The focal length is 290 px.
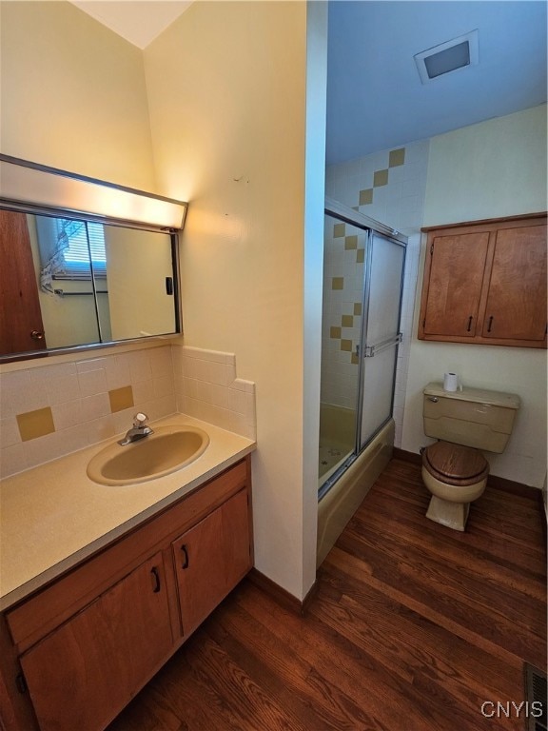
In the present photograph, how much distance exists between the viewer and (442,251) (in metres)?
2.05

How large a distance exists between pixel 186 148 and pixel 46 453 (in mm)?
1378

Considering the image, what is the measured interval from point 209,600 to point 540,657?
53.4 inches

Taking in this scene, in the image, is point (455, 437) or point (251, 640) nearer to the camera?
point (251, 640)

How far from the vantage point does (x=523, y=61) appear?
134cm

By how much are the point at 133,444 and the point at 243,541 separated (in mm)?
675

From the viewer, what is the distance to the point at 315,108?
94 cm

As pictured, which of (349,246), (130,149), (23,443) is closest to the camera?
(23,443)

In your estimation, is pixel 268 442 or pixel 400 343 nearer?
pixel 268 442

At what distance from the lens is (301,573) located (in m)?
1.31

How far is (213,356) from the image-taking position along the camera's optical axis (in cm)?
138

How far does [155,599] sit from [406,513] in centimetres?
161

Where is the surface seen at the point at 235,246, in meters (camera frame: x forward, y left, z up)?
(1.17, 0.15, 0.47)

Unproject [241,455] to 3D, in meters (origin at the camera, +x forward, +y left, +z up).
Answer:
(1.26, 0.14, -0.39)

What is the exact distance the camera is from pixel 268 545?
4.59 feet

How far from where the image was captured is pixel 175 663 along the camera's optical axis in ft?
3.88

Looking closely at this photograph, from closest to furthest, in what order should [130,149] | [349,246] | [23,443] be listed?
1. [23,443]
2. [130,149]
3. [349,246]

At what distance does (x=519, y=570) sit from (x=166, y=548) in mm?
1807

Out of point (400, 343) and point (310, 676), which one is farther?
point (400, 343)

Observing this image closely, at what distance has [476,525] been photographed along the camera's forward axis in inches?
72.5

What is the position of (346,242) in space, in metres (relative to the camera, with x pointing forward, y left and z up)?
(2.08, -0.52, 0.87)

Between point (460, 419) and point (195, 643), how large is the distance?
77.9 inches

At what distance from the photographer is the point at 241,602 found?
55.7 inches
